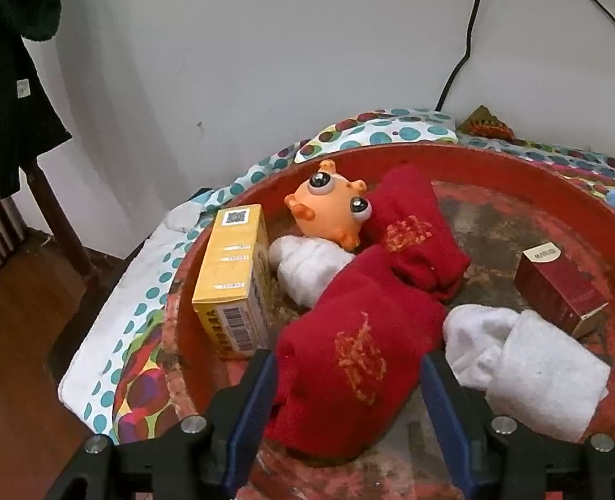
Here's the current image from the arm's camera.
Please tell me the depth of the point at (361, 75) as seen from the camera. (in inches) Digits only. 17.7
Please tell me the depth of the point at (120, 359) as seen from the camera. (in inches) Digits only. 15.8
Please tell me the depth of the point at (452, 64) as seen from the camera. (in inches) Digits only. 15.0
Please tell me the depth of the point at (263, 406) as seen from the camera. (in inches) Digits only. 3.7
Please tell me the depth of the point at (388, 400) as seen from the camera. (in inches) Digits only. 5.5
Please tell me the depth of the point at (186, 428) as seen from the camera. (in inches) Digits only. 2.9
